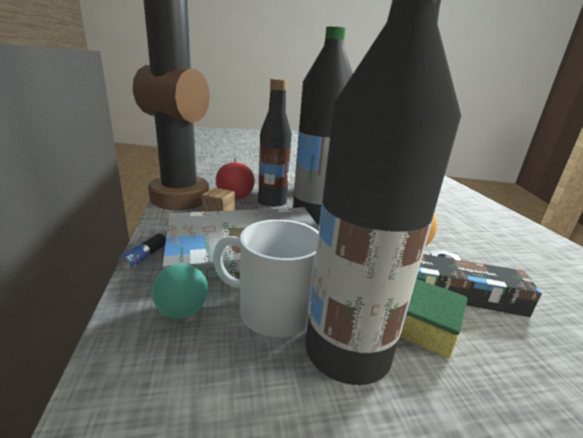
The photo places the spot at pixel (429, 319) at a depth of 32.7 cm.
Comparing how far the spot at pixel (424, 105) and the bottle seen at (274, 149) are from the camera, the nearer is the spot at pixel (424, 105).
Seen from the camera, of the spot at pixel (361, 243) and the ball seen at (179, 291) the further one is the ball seen at (179, 291).
The real-world distance between the cube seen at (219, 200) and the battery seen at (141, 251) is approximately 16.5 cm.
From where the picture was taken, the cube seen at (219, 200) is about 56.4 cm away.
